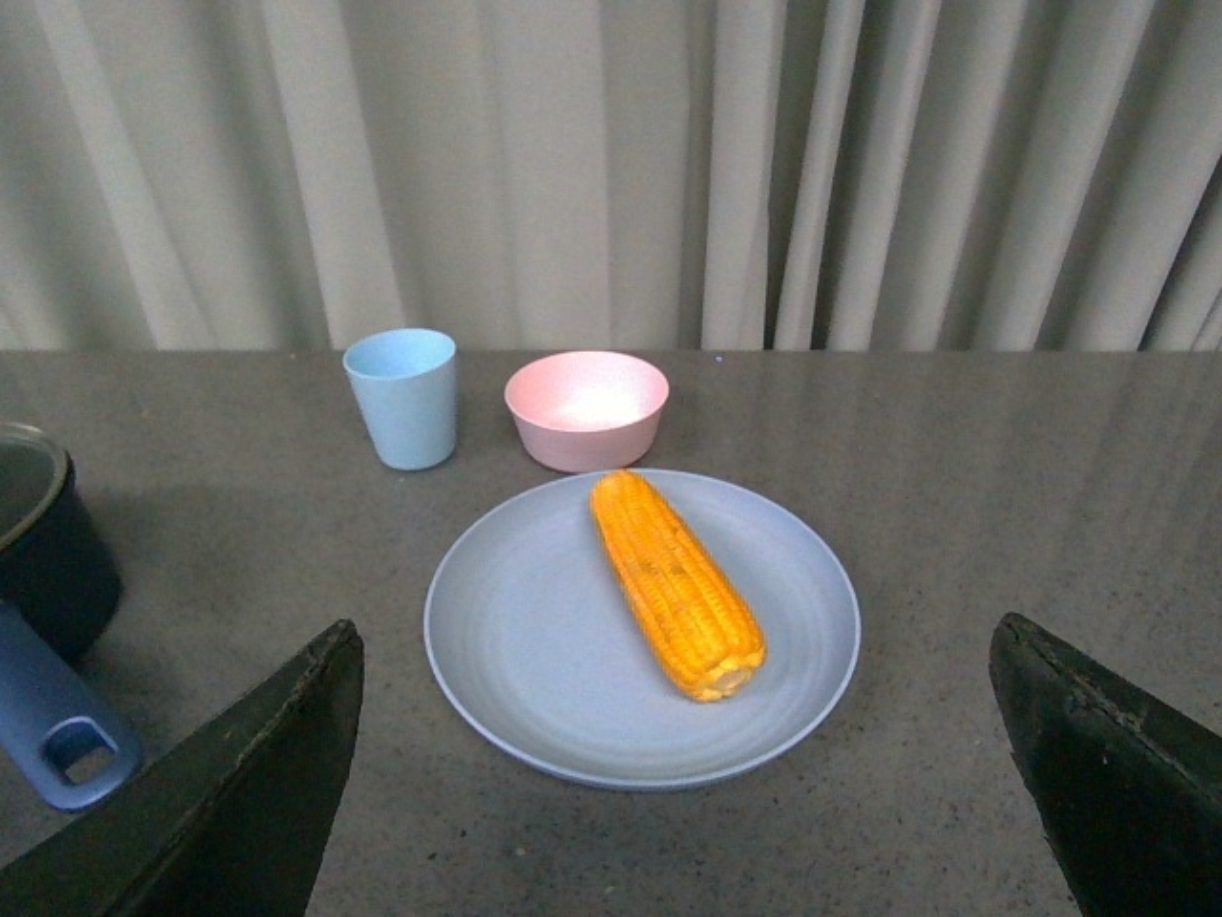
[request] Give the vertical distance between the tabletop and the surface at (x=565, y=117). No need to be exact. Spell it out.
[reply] two hundred nine millimetres
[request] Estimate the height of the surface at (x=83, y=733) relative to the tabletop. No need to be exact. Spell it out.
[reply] eighty-three millimetres
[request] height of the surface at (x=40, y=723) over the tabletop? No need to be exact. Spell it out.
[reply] eighty-eight millimetres
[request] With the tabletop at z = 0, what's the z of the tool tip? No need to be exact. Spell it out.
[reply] two hundred thirty-five millimetres
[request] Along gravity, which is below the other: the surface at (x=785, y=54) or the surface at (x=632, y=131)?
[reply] the surface at (x=632, y=131)
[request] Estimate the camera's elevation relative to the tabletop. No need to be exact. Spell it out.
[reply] three hundred nine millimetres
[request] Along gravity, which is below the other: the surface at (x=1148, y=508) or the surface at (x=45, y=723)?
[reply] the surface at (x=1148, y=508)
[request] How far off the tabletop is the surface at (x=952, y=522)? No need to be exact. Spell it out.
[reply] zero millimetres
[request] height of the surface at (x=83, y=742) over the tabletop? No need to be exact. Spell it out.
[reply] seventy-nine millimetres
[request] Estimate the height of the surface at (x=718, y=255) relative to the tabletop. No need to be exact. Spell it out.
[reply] ninety-five millimetres
